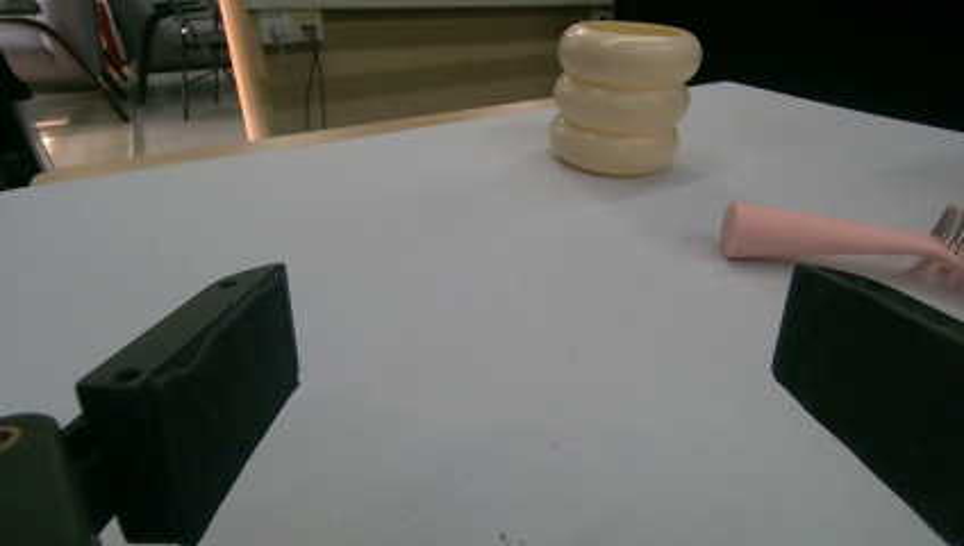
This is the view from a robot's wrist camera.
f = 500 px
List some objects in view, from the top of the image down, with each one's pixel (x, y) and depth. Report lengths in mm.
1. white power outlet: [280, 26]; 1375 mm
2. chair: [160, 37]; 2821 mm
3. chair: [60, 46]; 2567 mm
4. cream ribbed cup: [621, 94]; 349 mm
5. pink toothbrush: [746, 228]; 269 mm

